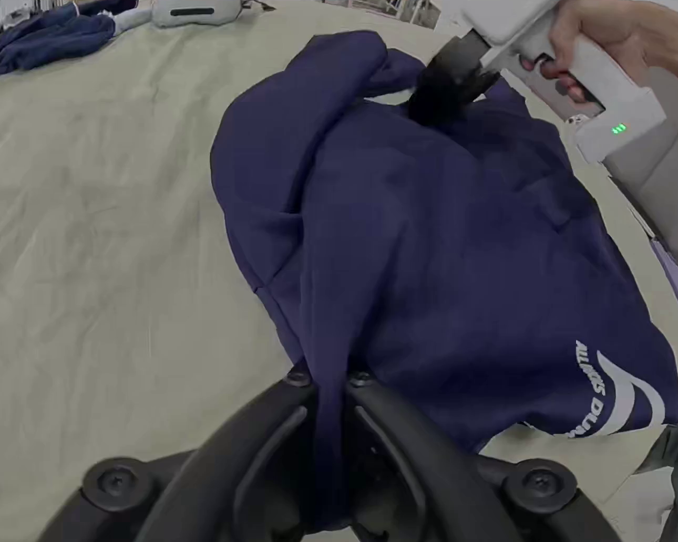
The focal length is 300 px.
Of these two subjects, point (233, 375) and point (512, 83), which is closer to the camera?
point (233, 375)

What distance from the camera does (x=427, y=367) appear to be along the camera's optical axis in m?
0.12

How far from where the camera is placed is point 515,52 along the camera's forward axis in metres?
0.19

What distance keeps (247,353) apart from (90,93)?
1.064ft

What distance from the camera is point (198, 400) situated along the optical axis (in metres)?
0.12

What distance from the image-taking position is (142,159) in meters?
0.18

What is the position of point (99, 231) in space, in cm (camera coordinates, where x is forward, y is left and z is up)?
(14.2, 14.5, 2.0)

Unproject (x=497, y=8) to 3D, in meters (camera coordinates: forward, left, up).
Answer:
(0.160, -0.138, 0.215)

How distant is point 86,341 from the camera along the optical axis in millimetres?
112

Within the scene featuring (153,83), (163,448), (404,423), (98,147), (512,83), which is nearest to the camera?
(404,423)

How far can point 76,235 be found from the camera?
0.14m

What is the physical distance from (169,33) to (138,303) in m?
0.46

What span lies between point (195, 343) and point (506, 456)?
0.574ft

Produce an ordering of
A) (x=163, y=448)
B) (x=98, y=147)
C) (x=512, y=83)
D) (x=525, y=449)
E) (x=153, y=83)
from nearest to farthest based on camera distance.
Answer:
1. (x=163, y=448)
2. (x=525, y=449)
3. (x=98, y=147)
4. (x=153, y=83)
5. (x=512, y=83)

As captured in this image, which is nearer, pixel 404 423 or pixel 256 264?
pixel 404 423

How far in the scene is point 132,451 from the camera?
0.314ft

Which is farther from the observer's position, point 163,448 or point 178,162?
point 178,162

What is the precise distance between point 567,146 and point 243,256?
1.917ft

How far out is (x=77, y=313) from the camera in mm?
117

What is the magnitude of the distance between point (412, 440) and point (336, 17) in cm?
79.7

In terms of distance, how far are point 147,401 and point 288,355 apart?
71 mm

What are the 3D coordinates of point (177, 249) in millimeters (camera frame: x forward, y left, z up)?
(151, 90, 10)

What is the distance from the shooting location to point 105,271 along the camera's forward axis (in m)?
0.13
